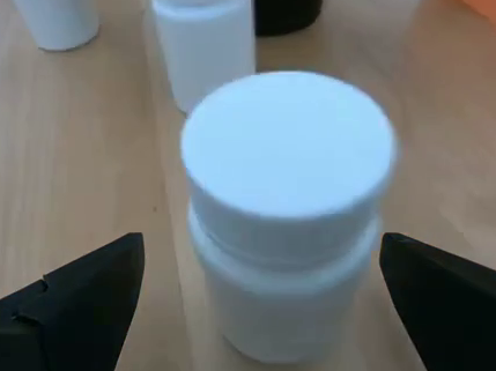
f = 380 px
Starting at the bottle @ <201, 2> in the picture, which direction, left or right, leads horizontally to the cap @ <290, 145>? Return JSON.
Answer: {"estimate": "right"}
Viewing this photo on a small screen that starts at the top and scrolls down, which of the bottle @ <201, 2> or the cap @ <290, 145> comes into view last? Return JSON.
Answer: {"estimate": "the cap"}
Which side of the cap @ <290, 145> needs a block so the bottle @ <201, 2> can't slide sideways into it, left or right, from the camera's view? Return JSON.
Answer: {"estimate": "left"}
